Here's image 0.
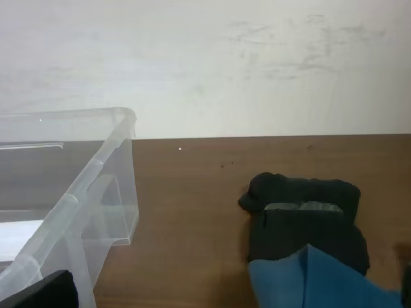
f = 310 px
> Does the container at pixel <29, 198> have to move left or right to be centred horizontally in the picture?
right
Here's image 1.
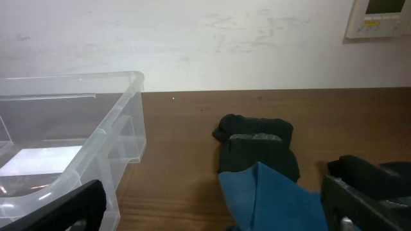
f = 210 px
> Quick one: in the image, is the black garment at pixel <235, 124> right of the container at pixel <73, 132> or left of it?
right
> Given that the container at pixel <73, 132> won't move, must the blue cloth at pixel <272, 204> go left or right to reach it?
left
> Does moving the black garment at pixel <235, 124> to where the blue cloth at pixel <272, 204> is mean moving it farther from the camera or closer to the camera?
closer
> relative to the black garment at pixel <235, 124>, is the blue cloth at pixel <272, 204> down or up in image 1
down
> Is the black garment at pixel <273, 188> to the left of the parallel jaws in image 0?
No
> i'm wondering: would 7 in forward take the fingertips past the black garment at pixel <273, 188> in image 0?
No
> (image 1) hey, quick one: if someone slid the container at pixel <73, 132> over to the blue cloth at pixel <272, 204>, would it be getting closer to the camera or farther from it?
closer
